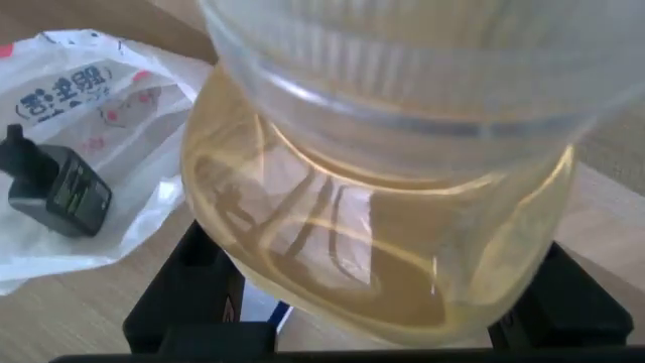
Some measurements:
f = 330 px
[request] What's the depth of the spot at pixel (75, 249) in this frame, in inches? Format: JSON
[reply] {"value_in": 13.3}
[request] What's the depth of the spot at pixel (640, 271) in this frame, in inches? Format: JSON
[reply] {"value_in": 16.7}
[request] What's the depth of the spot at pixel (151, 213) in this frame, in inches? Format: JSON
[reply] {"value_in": 12.4}
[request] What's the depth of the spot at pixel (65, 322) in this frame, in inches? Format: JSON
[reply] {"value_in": 12.6}
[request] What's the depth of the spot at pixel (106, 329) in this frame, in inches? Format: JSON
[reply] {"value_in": 12.7}
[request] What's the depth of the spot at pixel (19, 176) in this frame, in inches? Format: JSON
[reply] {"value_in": 10.4}
